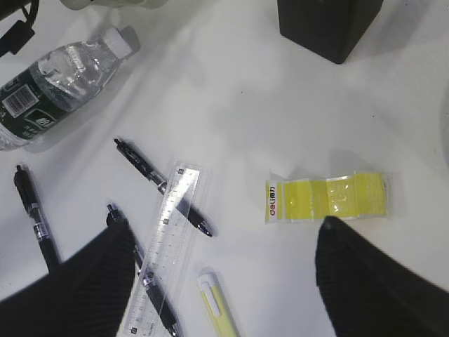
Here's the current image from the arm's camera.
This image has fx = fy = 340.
Ignoring left-right and up-down, how far ahead of the fingers along the gripper's pointing direction is the ruler? Use m.
0.130

Which way is the ruler from the fingertips, left or right, and how far? Use m.
0.072 left

Please estimate how far the yellow waste paper located at column 356, row 196 lies ahead of the gripper tips along its pointing axis. Use m.
0.148

In the wrist-mounted camera's picture, how far above or below the tool's aim does the ruler appear? Use m.
0.202 down

Looking at the image, is the yellow waste paper located at column 356, row 196 situated on the gripper's left or right?
right

